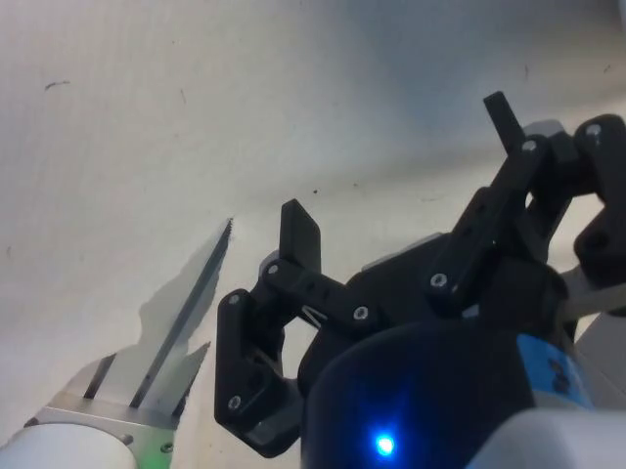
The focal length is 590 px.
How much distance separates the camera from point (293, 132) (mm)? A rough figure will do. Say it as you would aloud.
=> Four hundred forty-three millimetres
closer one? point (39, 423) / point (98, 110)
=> Point (98, 110)
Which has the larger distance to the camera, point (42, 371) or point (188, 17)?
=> Point (42, 371)
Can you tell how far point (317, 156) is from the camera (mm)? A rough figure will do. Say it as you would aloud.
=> Four hundred fifty-eight millimetres
